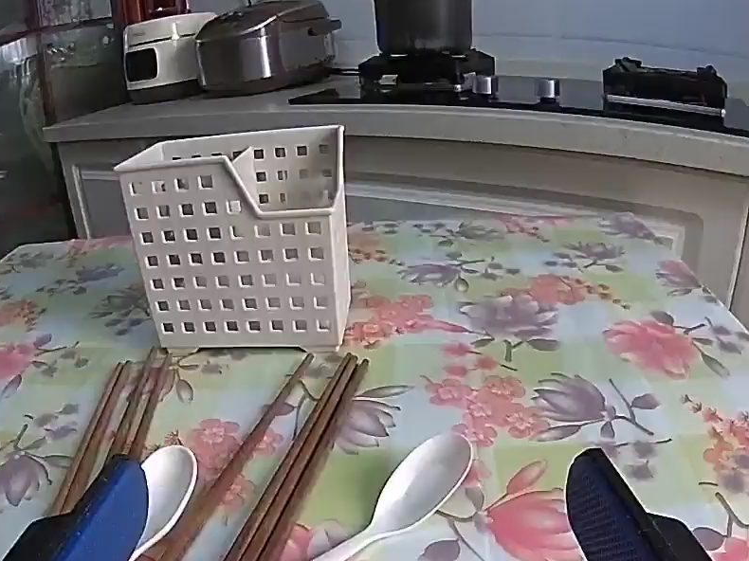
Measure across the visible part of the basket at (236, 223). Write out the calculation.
True size ≈ 16.0 cm
Edges: (228, 135), (237, 346)
Size in the image = √((237 - 228)² + (346 - 135)²) = 211 px
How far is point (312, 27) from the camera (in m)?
1.242
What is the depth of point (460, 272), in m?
0.527
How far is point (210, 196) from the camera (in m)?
0.366
